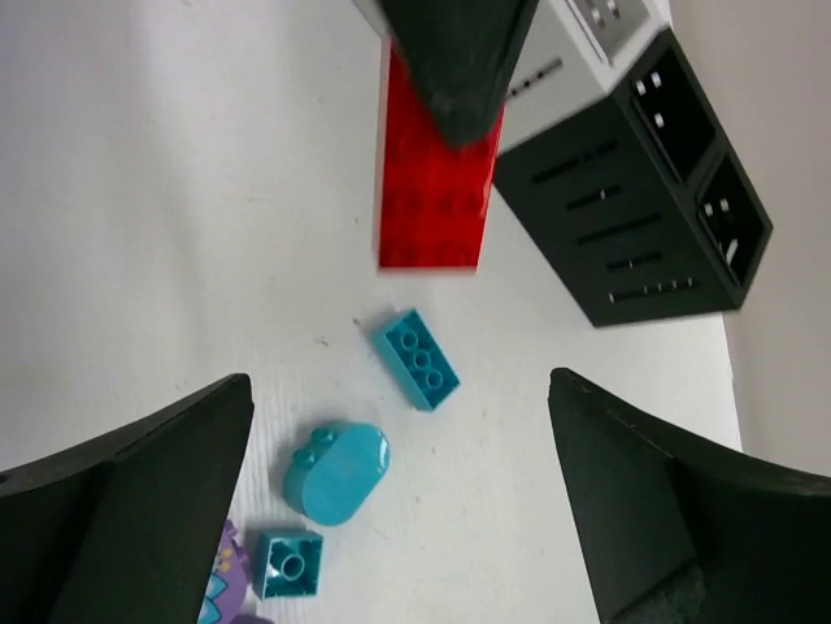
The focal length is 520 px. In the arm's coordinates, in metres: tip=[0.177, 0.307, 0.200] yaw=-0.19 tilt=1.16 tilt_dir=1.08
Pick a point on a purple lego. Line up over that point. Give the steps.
Purple lego: pixel (226, 588)
Spot straight below the gripper: (236, 399)
Error right in the image: about -0.008 m
Error up in the image: about -0.093 m
Image right, in the arm's axes = (cos(yaw), sin(yaw)) = (cos(-0.19), sin(-0.19)) = (0.982, -0.189)
Image up, in the arm's axes = (-sin(yaw), cos(yaw)) = (0.189, 0.982)
Move = error right * image right + error up * image up = -0.008 * (0.982, -0.189) + (-0.093) * (0.189, 0.982) = (-0.025, -0.090) m
Target = tip + move = (0.177, 0.307) + (-0.025, -0.090) = (0.152, 0.217) m
Length of the move = sqrt((-0.025)^2 + (-0.090)^2) = 0.093 m
Already lined up (within 0.02 m)? 0.093 >= 0.02, so no
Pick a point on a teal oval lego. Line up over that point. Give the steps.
Teal oval lego: pixel (335, 471)
Spot straight below the gripper: (236, 399)
Error right in the image: about 0.050 m
Error up in the image: about -0.040 m
Image right, in the arm's axes = (cos(yaw), sin(yaw)) = (cos(-0.19), sin(-0.19)) = (0.982, -0.189)
Image up, in the arm's axes = (-sin(yaw), cos(yaw)) = (0.189, 0.982)
Move = error right * image right + error up * image up = 0.050 * (0.982, -0.189) + (-0.040) * (0.189, 0.982) = (0.042, -0.049) m
Target = tip + move = (0.177, 0.307) + (0.042, -0.049) = (0.219, 0.258) m
Length of the move = sqrt(0.042^2 + (-0.049)^2) = 0.065 m
Already lined up (within 0.02 m)? 0.065 >= 0.02, so no
